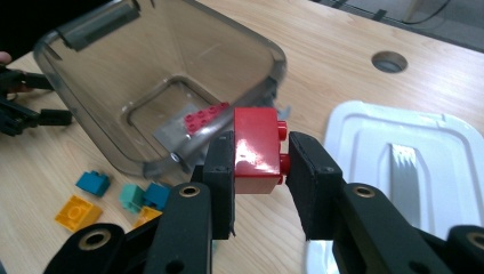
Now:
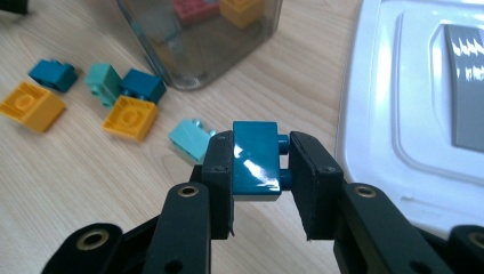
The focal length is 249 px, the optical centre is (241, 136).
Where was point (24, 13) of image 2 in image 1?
[69, 123]
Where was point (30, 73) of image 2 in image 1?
[76, 184]
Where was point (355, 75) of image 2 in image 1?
hidden
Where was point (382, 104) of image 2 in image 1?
hidden
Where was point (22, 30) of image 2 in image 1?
[68, 137]
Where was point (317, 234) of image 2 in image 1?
on the gripper
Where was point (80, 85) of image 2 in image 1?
[112, 190]
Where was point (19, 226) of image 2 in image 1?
out of view
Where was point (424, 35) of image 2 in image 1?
[374, 153]
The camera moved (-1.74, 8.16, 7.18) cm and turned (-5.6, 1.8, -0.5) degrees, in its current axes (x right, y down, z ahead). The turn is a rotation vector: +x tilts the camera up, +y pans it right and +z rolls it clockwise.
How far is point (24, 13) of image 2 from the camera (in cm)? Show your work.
Same point in image 1: (69, 123)
Lens distortion: small
Corrected for the turn = (69, 123) rotated by (5.6, -1.8, 0.5) degrees = (56, 96)
Disparity in y = 96 - 13 = 83 px
Pixels from centre = 96 - 136 = -40 px
Depth = (focal length * move down - pixels from centre * move ahead) / disparity = (249 * 8.16 - (-40) * 7.18) / 83 = (2031.84 - (-287.2)) / 83 = 2319.04 / 83 = 27.9 cm
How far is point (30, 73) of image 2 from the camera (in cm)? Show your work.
Same point in image 1: (76, 184)
Lens distortion: small
Corrected for the turn = (76, 184) rotated by (5.6, -1.8, 0.5) degrees = (67, 158)
Disparity in y = 158 - 73 = 85 px
Pixels from centre = 158 - 136 = 22 px
Depth = (focal length * move down - pixels from centre * move ahead) / disparity = (249 * 8.16 - 22 * 7.18) / 85 = (2031.84 - 157.96) / 85 = 1873.88 / 85 = 22.0 cm
